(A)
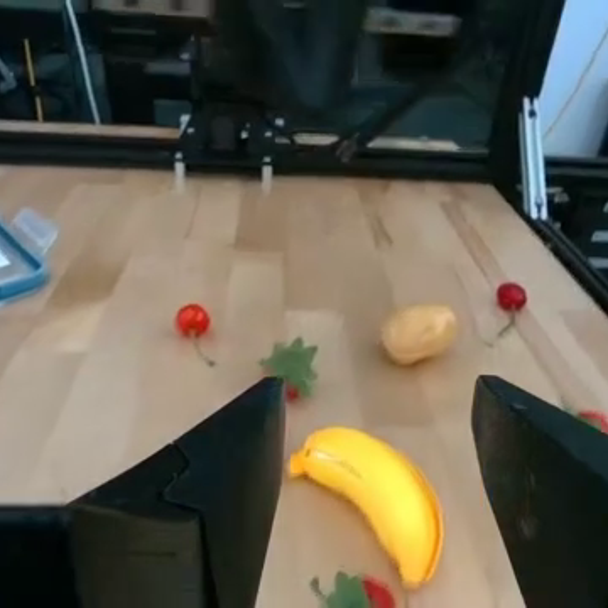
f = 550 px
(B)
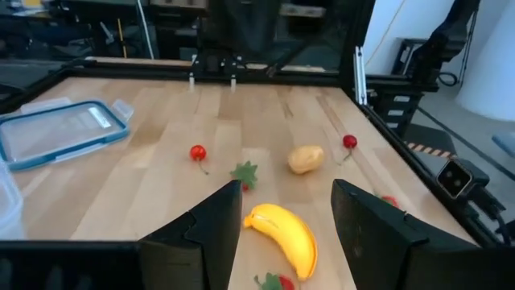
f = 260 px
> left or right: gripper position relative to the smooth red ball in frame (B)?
left
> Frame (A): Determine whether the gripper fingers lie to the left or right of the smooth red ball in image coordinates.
left
